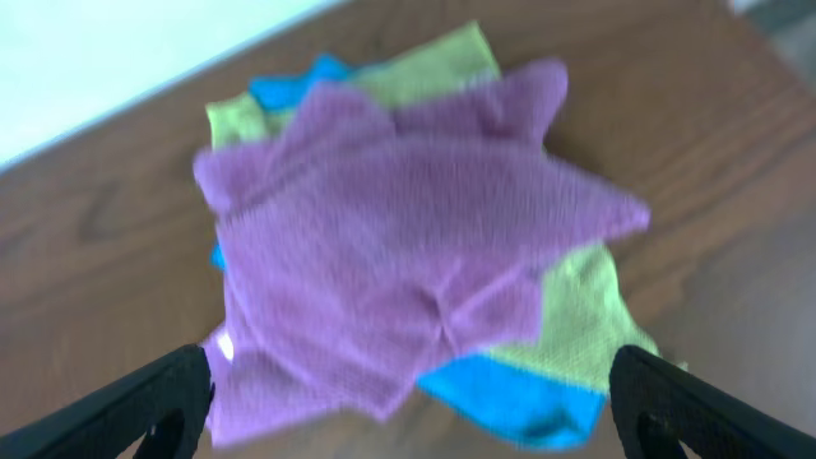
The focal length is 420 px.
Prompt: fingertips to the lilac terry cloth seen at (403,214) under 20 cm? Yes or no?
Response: yes

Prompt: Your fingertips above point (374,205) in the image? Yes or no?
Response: no

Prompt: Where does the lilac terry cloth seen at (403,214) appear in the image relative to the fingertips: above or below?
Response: above

